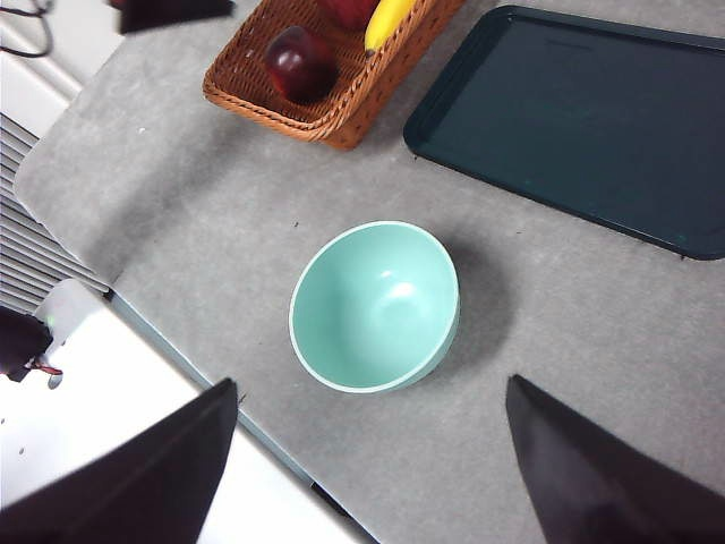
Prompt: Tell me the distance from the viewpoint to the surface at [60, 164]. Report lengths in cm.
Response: The surface at [60, 164] sits about 66.6cm away.

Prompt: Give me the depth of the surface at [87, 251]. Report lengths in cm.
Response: It's 56.6cm away.

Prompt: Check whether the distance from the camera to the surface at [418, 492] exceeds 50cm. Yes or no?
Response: no

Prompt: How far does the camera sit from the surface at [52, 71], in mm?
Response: The surface at [52, 71] sits about 1242mm away.

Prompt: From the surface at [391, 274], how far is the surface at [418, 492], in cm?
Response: Best guess: 14.8cm.

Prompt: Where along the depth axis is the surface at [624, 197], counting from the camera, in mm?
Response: About 346mm from the camera.

